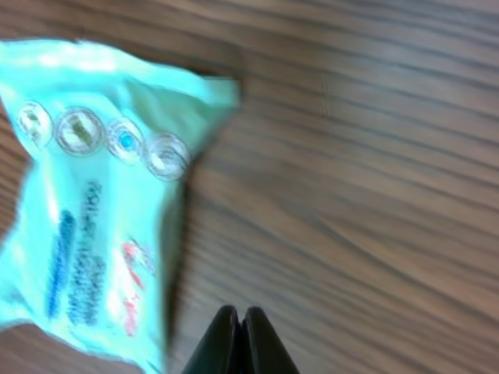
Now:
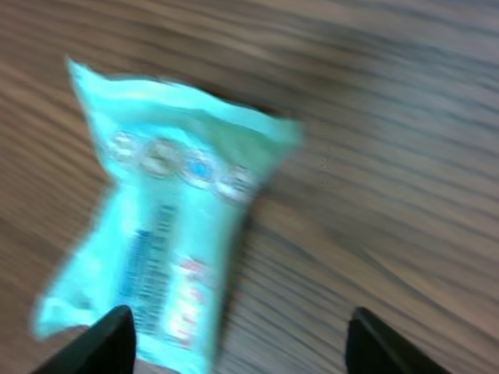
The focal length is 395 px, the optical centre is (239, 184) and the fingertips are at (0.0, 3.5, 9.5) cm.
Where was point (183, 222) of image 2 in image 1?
[113, 201]
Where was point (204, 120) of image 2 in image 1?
[125, 84]
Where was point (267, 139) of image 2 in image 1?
[198, 101]
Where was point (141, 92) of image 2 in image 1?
[48, 56]
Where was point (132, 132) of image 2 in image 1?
[44, 102]
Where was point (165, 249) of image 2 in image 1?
[96, 231]
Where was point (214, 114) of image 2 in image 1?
[136, 77]
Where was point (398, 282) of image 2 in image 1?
[357, 251]
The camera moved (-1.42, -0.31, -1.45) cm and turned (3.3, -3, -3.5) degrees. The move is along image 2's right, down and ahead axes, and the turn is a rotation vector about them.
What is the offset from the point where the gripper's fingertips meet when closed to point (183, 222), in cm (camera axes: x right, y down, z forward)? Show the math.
In image 1: (113, 201)
Lens distortion: small
With the camera's turn undone = (113, 201) rotated by (-3.3, 3, 3.5) degrees = (134, 216)
Disparity in x = 134 − 183 = -49 px
Pixels from centre = 134 − 239 = -105 px
Depth = (focal length × move right − pixels from centre × move ahead) ÷ disparity = (395 × (-1.42) − (-105) × (-1.45)) ÷ (-49) = (-560.9 − 152.25) ÷ (-49) = -713.15 ÷ (-49) = 14.6 cm
Right of the camera = (x − centre x) × depth ÷ focal length = (183 − 239) × 14.6 ÷ 395 = -2.1 cm
Down from the camera = (y − centre y) × depth ÷ focal length = (222 − 184) × 14.6 ÷ 395 = 1.4 cm
Offset = (right, down, depth) − fingertips = (-2.1, 1.4, 14.6) − (0.0, 3.5, 9.5) = (-2.1, -2.1, 5.1) cm
Between the fingers? no
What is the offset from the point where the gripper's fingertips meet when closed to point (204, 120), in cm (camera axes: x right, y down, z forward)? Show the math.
In image 1: (125, 84)
Lens distortion: small
With the camera's turn undone = (125, 84) rotated by (-3.3, 3, 3.5) degrees = (154, 103)
Disparity in x = 154 − 204 = -50 px
Pixels from centre = 154 − 239 = -85 px
Depth = (focal length × move right − pixels from centre × move ahead) ÷ disparity = (395 × (-1.42) − (-85) × (-1.45)) ÷ (-50) = (-560.9 − 123.25) ÷ (-50) = -684.15 ÷ (-50) = 13.7 cm
Right of the camera = (x − centre x) × depth ÷ focal length = (204 − 239) × 13.7 ÷ 395 = -1.2 cm
Down from the camera = (y − centre y) × depth ÷ focal length = (120 − 184) × 13.7 ÷ 395 = -2.2 cm
Offset = (right, down, depth) − fingertips = (-1.2, -2.2, 13.7) − (0.0, 3.5, 9.5) = (-1.2, -5.7, 4.2) cm
Between the fingers? no
